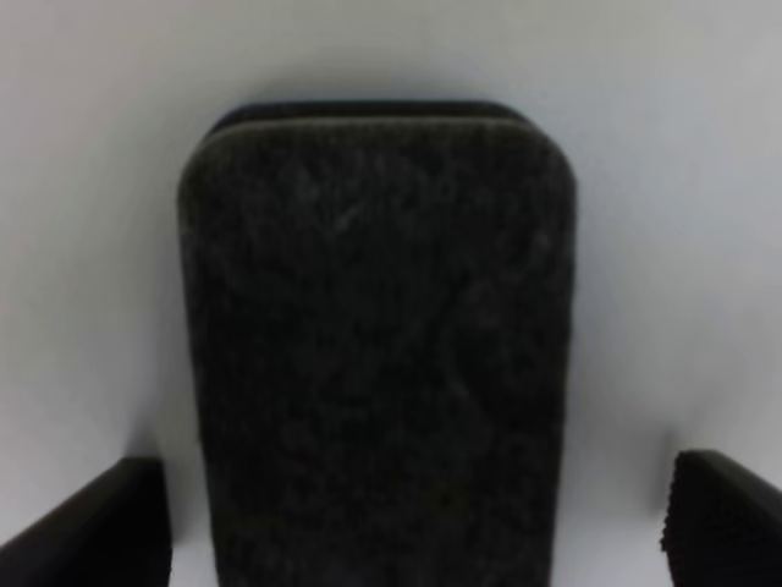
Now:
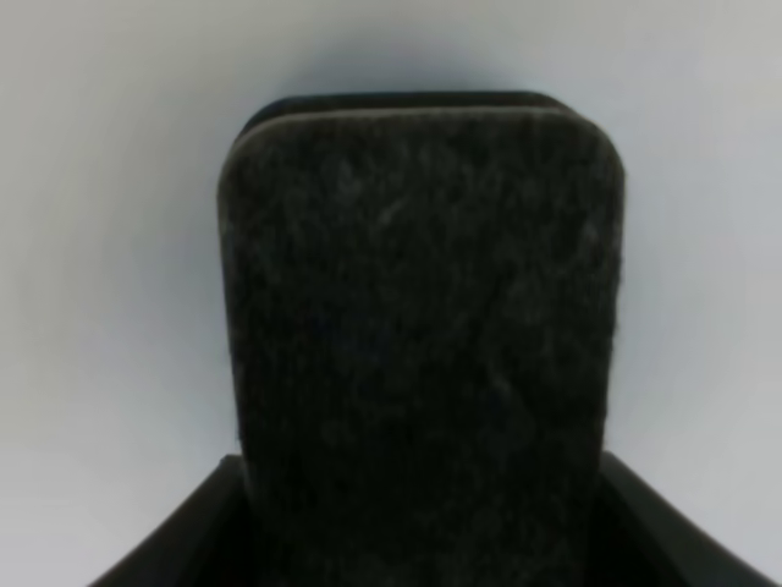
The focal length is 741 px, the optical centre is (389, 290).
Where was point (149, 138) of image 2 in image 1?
[123, 111]
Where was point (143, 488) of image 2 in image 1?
hidden
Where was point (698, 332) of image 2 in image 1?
[766, 348]
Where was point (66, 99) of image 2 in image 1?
[22, 63]
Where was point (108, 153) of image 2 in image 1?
[73, 129]
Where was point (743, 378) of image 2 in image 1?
out of view
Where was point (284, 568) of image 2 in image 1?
moved
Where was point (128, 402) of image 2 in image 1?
[102, 420]
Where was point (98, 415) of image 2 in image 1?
[67, 434]
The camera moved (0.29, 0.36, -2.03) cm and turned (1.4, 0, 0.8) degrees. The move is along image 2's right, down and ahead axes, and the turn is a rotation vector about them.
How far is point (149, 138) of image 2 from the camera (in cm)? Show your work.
Match in image 1: (123, 111)
Lens distortion: small
With the camera's turn undone = (123, 111) rotated by (-1.4, 0, -0.8) degrees = (122, 134)
Shift in x = 122 - 149 = -27 px
Pixels from centre = 122 - 389 = -267 px
Depth = (focal length · move right - pixels from centre · move ahead) / shift = (741 · 0.29 - (-267) · (-2.03)) / (-27) = (214.89 - 542.01) / (-27) = -327.12 / (-27) = 12.1 cm
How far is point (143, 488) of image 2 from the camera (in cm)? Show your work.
Match in image 1: hidden, so can't triangulate
Depth ≈ 15.2 cm
